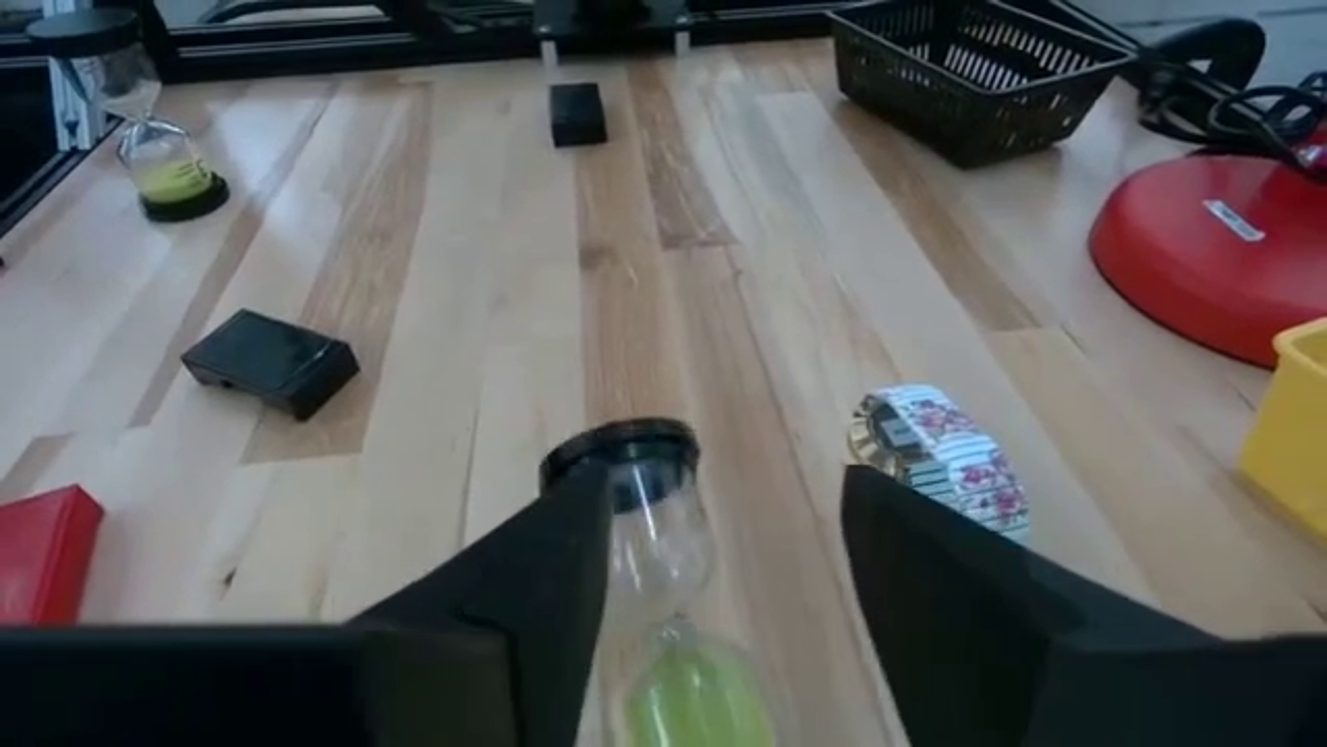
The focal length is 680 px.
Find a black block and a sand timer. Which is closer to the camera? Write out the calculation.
Black block: pixel (573, 100), depth ≈ 45.1 cm
Sand timer: pixel (90, 40), depth ≈ 32.4 cm
Depths: 32.4 < 45.1
Answer: sand timer
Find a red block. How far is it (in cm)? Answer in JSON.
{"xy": [48, 521], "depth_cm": 22.1}
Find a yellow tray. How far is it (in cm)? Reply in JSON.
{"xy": [1282, 457], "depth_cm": 22.3}
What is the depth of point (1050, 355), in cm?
28.7
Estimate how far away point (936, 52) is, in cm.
48.6
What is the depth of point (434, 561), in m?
0.225
